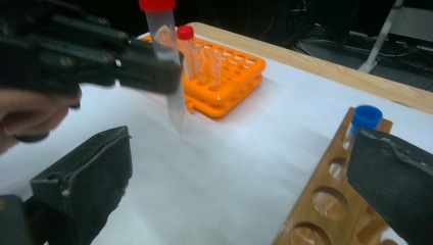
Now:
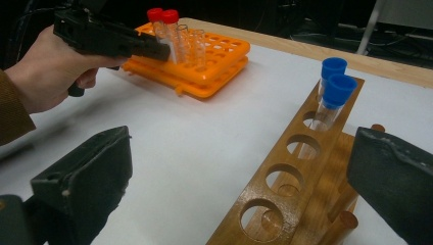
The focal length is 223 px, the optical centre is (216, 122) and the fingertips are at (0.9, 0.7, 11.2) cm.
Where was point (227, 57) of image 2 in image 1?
[242, 75]
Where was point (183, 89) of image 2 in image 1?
[194, 105]
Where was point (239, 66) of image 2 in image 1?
[253, 84]
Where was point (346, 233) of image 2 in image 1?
out of view
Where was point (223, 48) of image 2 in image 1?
[237, 64]
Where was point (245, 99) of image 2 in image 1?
[259, 120]
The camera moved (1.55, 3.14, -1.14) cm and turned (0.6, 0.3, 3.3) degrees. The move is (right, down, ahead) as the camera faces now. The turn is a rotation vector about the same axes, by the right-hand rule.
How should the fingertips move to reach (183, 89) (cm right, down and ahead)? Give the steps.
In image 1: (194, 105)
Lens distortion: small
Without the rotation = (194, 105) rotated by (-0.6, -0.3, -3.3) degrees = (192, 109)
Parallax in y = 109 − 89 = 20 px
Pixels from centre = 109 − 122 = -13 px
Depth = (focal length × move down − pixels from centre × move ahead) / parallax = (223 × 3.14 − (-13) × (-1.14)) / 20 = (700.22 − 14.82) / 20 = 685.4 / 20 = 34.3 cm
Right of the camera = (x − centre x) × depth / focal length = (183 − 216) × 34.3 / 223 = -5.1 cm
Down from the camera = (y − centre y) × depth / focal length = (89 − 122) × 34.3 / 223 = -5.1 cm
Offset = (right, down, depth) − fingertips = (-5.1, -5.1, 34.3) − (0.9, 0.7, 11.2) = (-6.0, -5.8, 23.1) cm
Would closing now pinch that exact spot? no
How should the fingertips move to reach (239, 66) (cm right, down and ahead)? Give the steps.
In image 1: (253, 84)
Lens distortion: small
Without the rotation = (253, 84) rotated by (-0.6, -0.3, -3.3) degrees = (250, 84)
Parallax in y = 84 − 66 = 18 px
Pixels from centre = 84 − 122 = -38 px
Depth = (focal length × move down − pixels from centre × move ahead) / parallax = (223 × 3.14 − (-38) × (-1.14)) / 18 = (700.22 − 43.32) / 18 = 656.9 / 18 = 36.5 cm
Right of the camera = (x − centre x) × depth / focal length = (239 − 216) × 36.5 / 223 = 3.8 cm
Down from the camera = (y − centre y) × depth / focal length = (66 − 122) × 36.5 / 223 = -9.2 cm
Offset = (right, down, depth) − fingertips = (3.8, -9.2, 36.5) − (0.9, 0.7, 11.2) = (2.9, -9.9, 25.3) cm
Would closing now pinch that exact spot? no
